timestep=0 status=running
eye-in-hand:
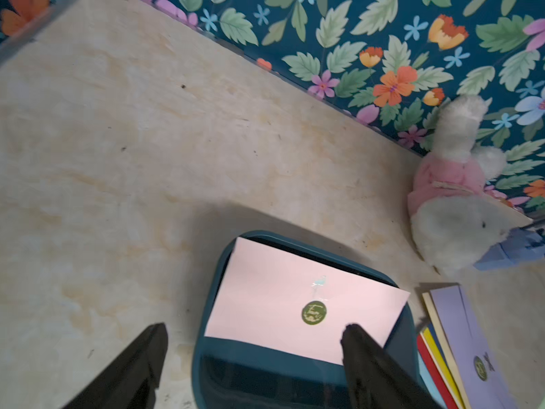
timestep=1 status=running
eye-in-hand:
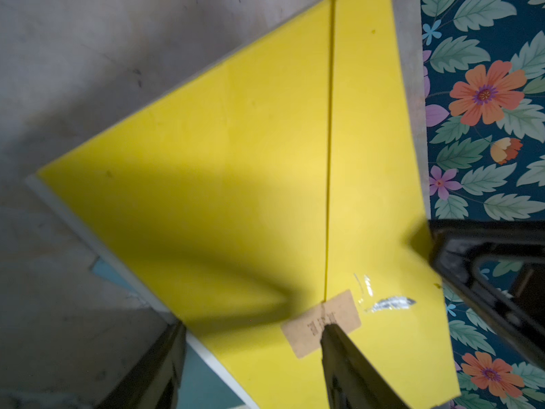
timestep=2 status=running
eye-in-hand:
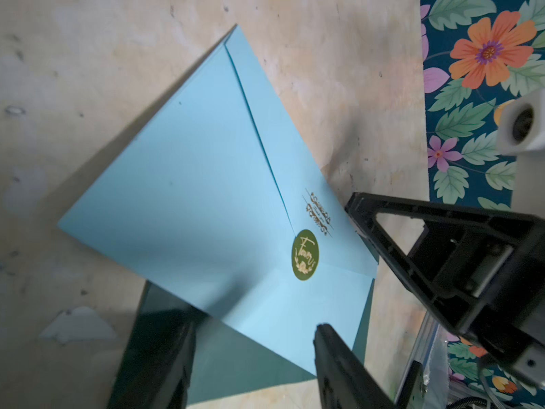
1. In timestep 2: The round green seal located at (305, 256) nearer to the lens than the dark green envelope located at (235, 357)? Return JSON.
{"result": false}
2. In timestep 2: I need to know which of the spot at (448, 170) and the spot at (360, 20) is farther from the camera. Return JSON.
{"result": "spot at (448, 170)"}
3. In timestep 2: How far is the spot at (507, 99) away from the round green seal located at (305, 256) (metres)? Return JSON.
{"result_m": 0.439}
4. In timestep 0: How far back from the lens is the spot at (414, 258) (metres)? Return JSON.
{"result_m": 0.424}
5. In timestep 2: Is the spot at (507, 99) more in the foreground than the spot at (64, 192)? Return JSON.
{"result": false}
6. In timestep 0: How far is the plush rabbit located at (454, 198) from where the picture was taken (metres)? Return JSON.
{"result_m": 0.361}
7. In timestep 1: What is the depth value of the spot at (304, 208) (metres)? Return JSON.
{"result_m": 0.088}
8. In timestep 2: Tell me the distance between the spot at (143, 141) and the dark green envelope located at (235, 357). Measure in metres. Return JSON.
{"result_m": 0.101}
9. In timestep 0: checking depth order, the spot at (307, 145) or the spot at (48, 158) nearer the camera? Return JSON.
{"result": "spot at (48, 158)"}
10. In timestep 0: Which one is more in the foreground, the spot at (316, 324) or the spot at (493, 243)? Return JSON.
{"result": "spot at (316, 324)"}
